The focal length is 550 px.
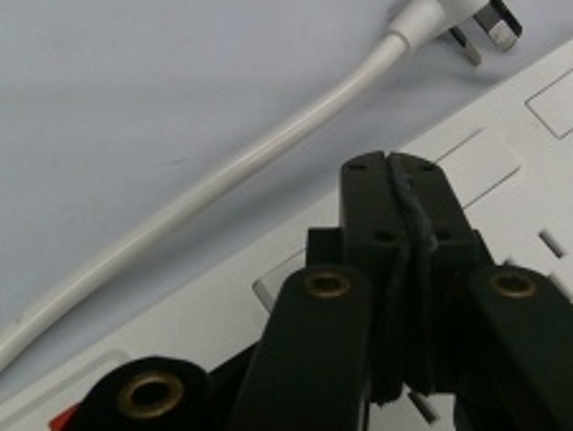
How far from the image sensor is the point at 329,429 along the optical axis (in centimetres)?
5.3

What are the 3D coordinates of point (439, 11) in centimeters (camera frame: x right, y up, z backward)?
(4.5, 6.0, -15.6)

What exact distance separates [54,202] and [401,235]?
11.0 cm

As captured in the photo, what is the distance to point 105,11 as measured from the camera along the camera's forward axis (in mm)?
182

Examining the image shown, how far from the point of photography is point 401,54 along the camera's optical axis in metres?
0.154

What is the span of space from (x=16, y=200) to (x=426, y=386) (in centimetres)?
12.4

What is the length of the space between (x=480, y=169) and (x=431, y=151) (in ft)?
0.043

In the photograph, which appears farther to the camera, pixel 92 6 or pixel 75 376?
pixel 92 6

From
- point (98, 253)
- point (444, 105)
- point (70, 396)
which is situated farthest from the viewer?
point (444, 105)

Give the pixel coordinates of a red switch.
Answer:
(67, 419)

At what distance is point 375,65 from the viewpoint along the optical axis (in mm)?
150

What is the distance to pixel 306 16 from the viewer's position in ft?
0.603

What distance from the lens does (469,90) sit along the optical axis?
17.4cm

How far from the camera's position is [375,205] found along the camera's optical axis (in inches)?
3.51

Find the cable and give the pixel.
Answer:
(194, 197)

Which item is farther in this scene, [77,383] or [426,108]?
[426,108]

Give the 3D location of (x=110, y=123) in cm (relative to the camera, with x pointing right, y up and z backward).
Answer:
(-5.0, 2.7, -16.7)

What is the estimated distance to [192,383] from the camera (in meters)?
0.063

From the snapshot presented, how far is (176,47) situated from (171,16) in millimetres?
12
